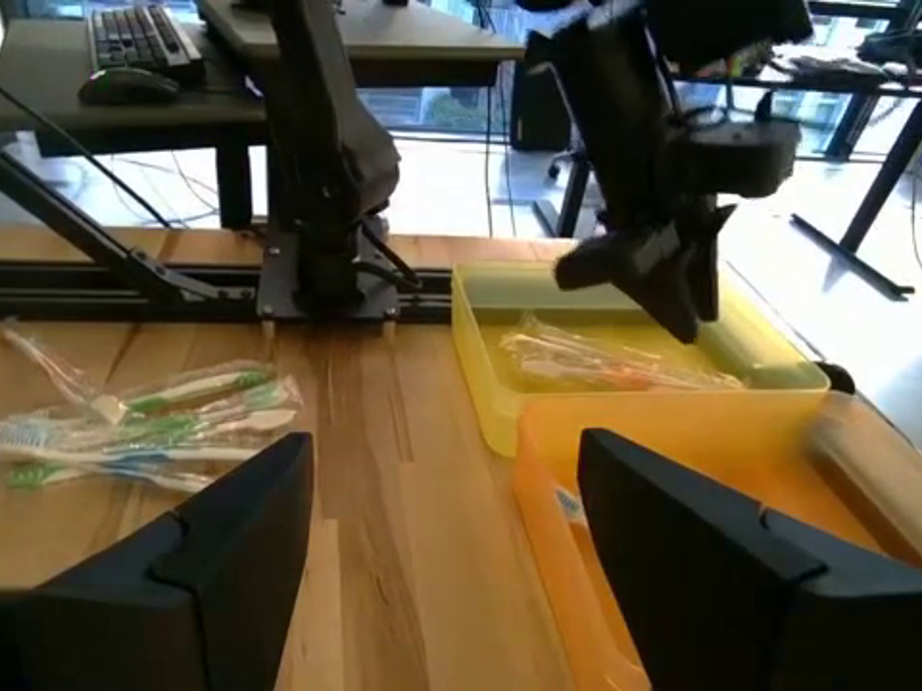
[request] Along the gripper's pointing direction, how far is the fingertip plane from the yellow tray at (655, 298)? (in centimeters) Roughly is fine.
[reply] 28 centimeters
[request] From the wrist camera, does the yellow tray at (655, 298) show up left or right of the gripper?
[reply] right
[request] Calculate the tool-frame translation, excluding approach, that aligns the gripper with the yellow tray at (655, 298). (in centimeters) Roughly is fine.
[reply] right: 15 centimeters, then down: 5 centimeters
